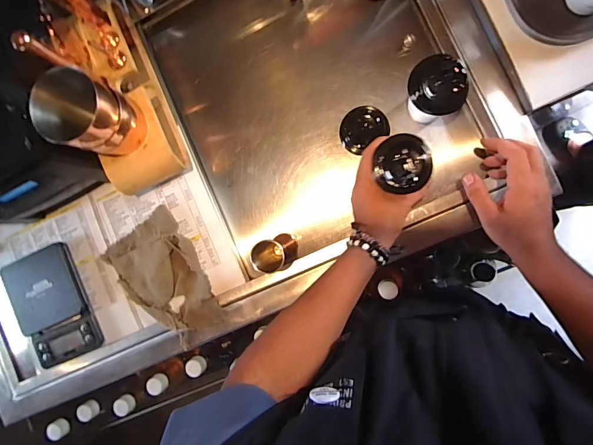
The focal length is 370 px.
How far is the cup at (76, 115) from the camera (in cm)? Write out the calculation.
Edge pixels: (32, 87), (123, 140)
Physical size ≈ 13.6 cm
Size in the image = sqrt((123 - 32)^2 + (140 - 87)^2) = 105 px
Distance from the camera = focal length * physical size / size in the image = 370 * 13.6 / 105 = 47.9 cm
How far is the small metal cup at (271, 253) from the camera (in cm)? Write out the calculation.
Edge pixels: (250, 254), (298, 254)
Physical size ≈ 7.0 cm
Size in the image = 298 - 250 = 48 px
Distance from the camera = focal length * physical size / size in the image = 370 * 7.0 / 48 = 54.0 cm
